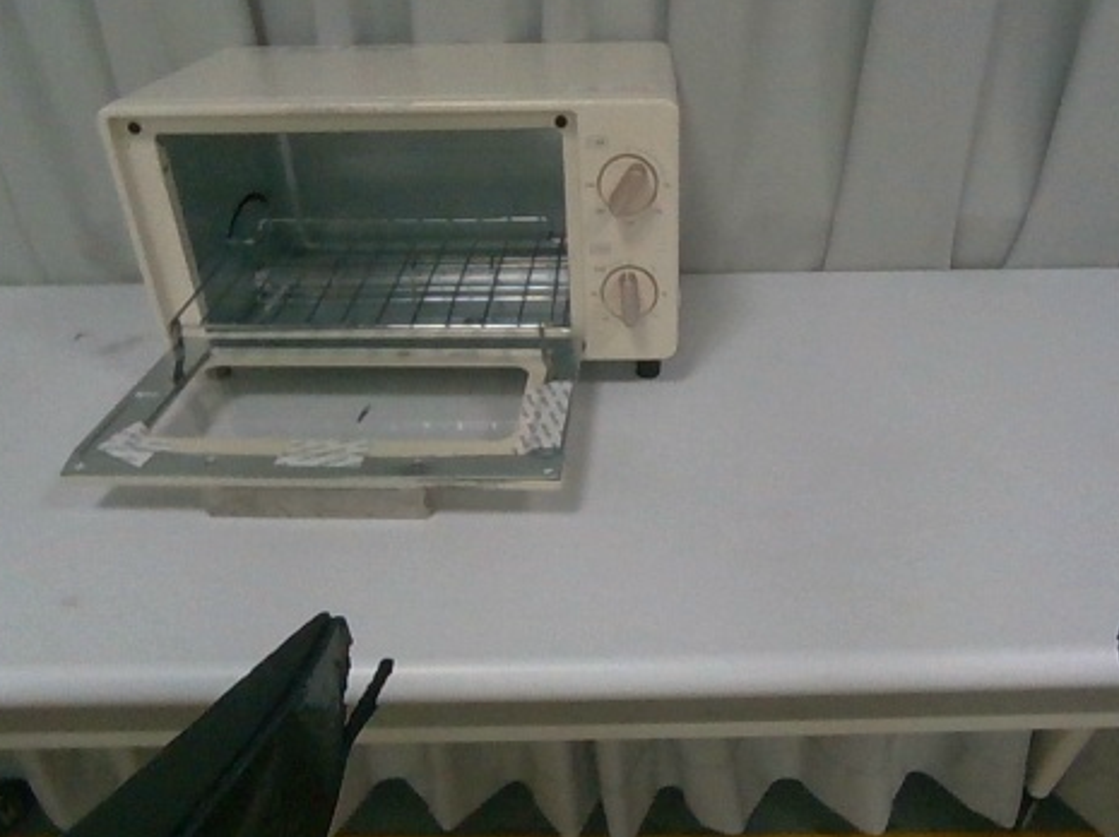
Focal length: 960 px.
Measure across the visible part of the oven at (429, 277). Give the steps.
Physical size: about 35.4 cm
Endpoints: (145, 277), (677, 277)
Apparent size = 677 - 145 = 532 px
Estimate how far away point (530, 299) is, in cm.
71.8
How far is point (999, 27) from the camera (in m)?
0.748
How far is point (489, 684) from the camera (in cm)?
44.1
